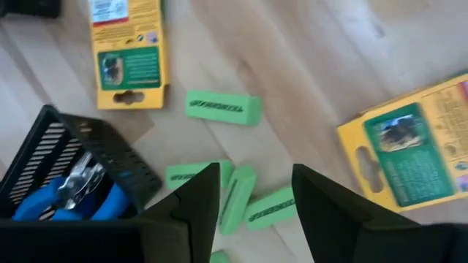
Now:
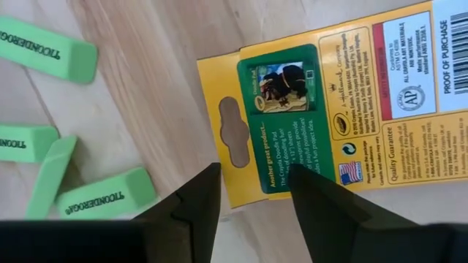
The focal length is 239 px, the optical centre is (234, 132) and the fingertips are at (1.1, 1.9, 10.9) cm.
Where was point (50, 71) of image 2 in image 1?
[232, 120]
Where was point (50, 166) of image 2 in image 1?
[243, 186]
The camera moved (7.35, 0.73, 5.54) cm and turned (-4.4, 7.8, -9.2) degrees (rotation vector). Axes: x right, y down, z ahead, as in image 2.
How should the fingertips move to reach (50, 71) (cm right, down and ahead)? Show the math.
Match in image 1: (232, 120)
Lens distortion: small
With the camera's turn undone = (232, 120) rotated by (4.4, -7.8, 9.2) degrees = (203, 99)
Shift in x = 203 − 50 = 153 px
Pixels from centre = 203 − 234 = -31 px
Depth = (focal length × move right − pixels from centre × move ahead) / shift = (239 × 7.35 − (-31) × 5.54) / 153 = (1756.65 − (-171.74)) / 153 = 1928.39 / 153 = 12.6 cm
Right of the camera = (x − centre x) × depth / focal length = (50 − 234) × 12.6 / 239 = -9.7 cm
Down from the camera = (y − centre y) × depth / focal length = (71 − 132) × 12.6 / 239 = -3.2 cm
Offset = (right, down, depth) − fingertips = (-9.7, -3.2, 12.6) − (1.1, 1.9, 10.9) = (-10.8, -5.1, 1.7) cm
Is that point where the fingertips would close? no
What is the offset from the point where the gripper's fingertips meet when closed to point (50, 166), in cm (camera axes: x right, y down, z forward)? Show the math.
Match in image 1: (243, 186)
Lens distortion: small
With the camera's turn undone = (243, 186) rotated by (4.4, -7.8, 9.2) degrees = (203, 165)
Shift in x = 203 − 50 = 153 px
Pixels from centre = 203 − 234 = -31 px
Depth = (focal length × move right − pixels from centre × move ahead) / shift = (239 × 7.35 − (-31) × 5.54) / 153 = (1756.65 − (-171.74)) / 153 = 1928.39 / 153 = 12.6 cm
Right of the camera = (x − centre x) × depth / focal length = (50 − 234) × 12.6 / 239 = -9.7 cm
Down from the camera = (y − centre y) × depth / focal length = (166 − 132) × 12.6 / 239 = 1.8 cm
Offset = (right, down, depth) − fingertips = (-9.7, 1.8, 12.6) − (1.1, 1.9, 10.9) = (-10.8, -0.1, 1.7) cm
Is that point where the fingertips would close? no
